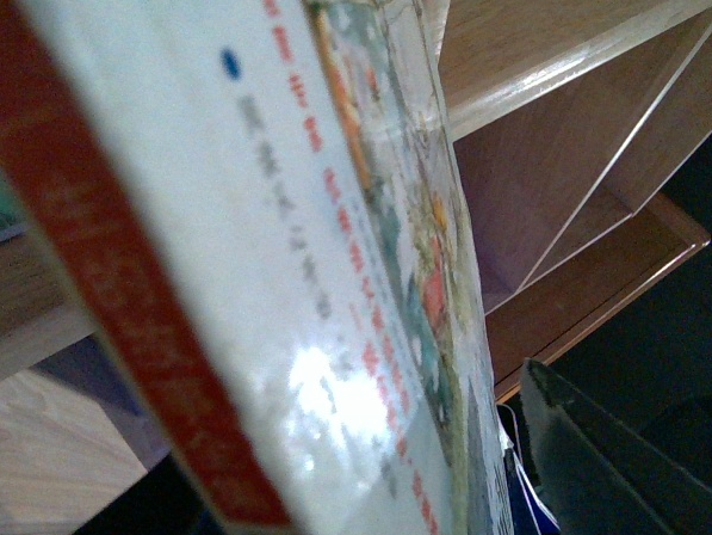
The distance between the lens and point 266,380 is 43 mm.
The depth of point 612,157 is 528 mm.
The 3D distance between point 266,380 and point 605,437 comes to 60 mm.
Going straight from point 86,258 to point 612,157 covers 591 mm.
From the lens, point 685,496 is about 63 mm away.
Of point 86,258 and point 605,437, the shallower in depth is point 86,258.
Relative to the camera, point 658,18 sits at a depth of 318 mm.
